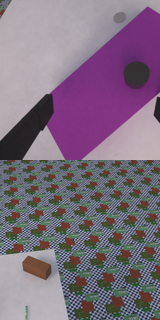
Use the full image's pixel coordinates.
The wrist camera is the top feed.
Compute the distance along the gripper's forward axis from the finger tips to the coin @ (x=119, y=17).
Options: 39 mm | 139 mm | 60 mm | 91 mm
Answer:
139 mm
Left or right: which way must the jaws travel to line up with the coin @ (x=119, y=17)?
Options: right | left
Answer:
right
